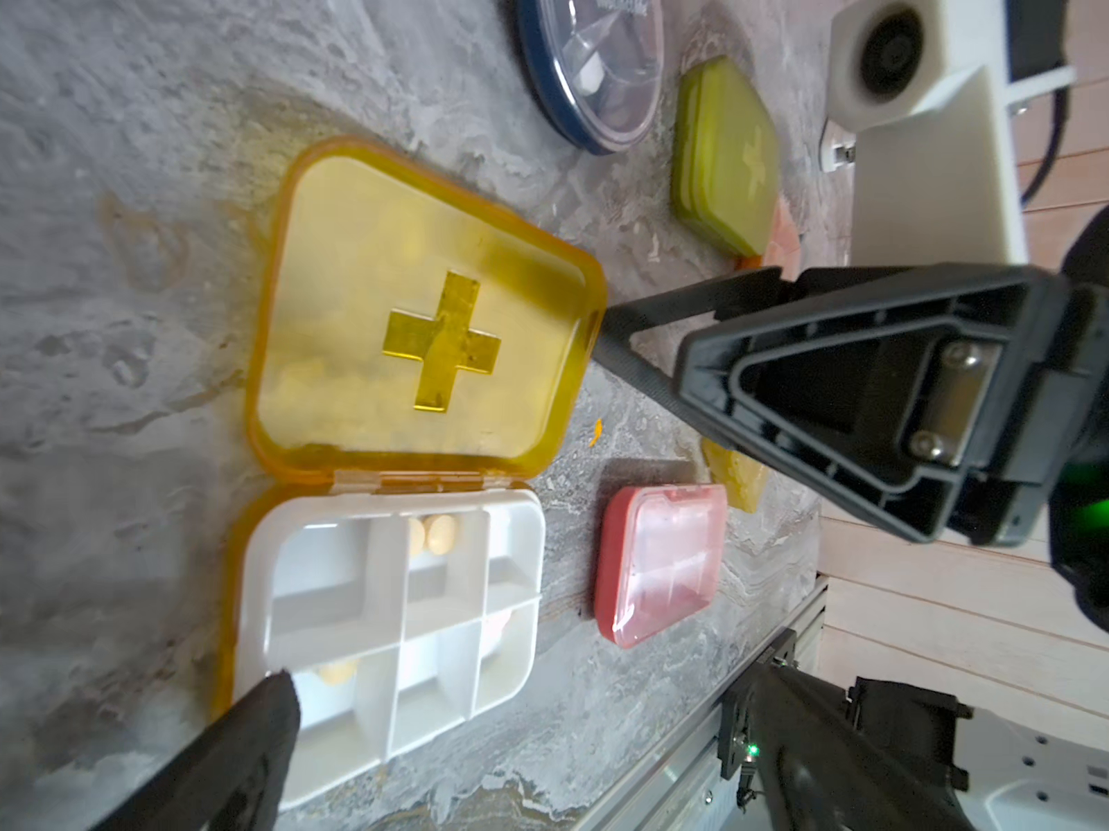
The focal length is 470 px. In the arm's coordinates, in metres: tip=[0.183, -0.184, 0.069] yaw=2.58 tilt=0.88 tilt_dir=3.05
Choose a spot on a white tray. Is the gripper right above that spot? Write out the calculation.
White tray: pixel (430, 618)
Going straight down, the gripper lands at: (414, 621)
Error right in the picture: about 0.007 m
Error up in the picture: about -0.003 m
Picture right, in the arm's axes = (cos(yaw), sin(yaw)) = (cos(2.58), sin(2.58)) = (-0.846, 0.533)
Picture up, in the arm's axes = (-sin(yaw), cos(yaw)) = (-0.533, -0.846)
Move = error right * picture right + error up * picture up = 0.007 * (-0.846, 0.533) + (-0.003) * (-0.533, -0.846) = (-0.004, 0.006) m
Goal = tip + move = (0.183, -0.184) + (-0.004, 0.006) = (0.179, -0.178) m
Distance to move = sqrt((-0.004)^2 + 0.006^2) = 0.007 m
Lined up (within 0.02 m)? 0.007 < 0.02, so yes
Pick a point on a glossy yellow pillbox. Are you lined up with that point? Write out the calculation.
Glossy yellow pillbox: pixel (434, 309)
Going straight down, the gripper lands at: (414, 621)
Error right in the picture: about 0.020 m
Error up in the picture: about 0.077 m
Picture right, in the arm's axes = (cos(yaw), sin(yaw)) = (cos(2.58), sin(2.58)) = (-0.846, 0.533)
Picture up, in the arm's axes = (-sin(yaw), cos(yaw)) = (-0.533, -0.846)
Move = error right * picture right + error up * picture up = 0.020 * (-0.846, 0.533) + 0.077 * (-0.533, -0.846) = (-0.058, -0.054) m
Goal = tip + move = (0.183, -0.184) + (-0.058, -0.054) = (0.125, -0.238) m
Distance to move = sqrt((-0.058)^2 + (-0.054)^2) = 0.079 m
Lined up (within 0.02 m)? 0.079 >= 0.02, so no
